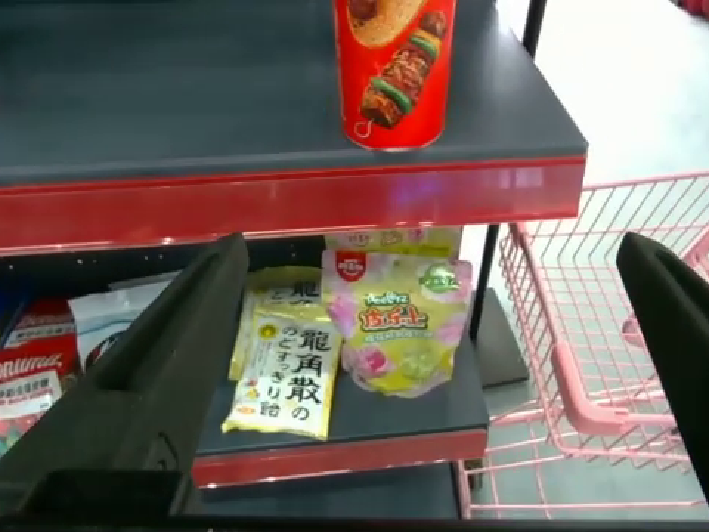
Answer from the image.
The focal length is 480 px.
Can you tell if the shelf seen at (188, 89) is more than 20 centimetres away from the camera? Yep.
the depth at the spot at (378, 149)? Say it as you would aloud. Thirty-four centimetres.
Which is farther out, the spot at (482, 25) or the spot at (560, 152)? The spot at (482, 25).
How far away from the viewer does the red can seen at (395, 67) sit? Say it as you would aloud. Thirty-one centimetres.
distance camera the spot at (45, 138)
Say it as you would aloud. Thirty-seven centimetres.
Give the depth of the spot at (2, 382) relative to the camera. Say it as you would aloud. Sixty-four centimetres.
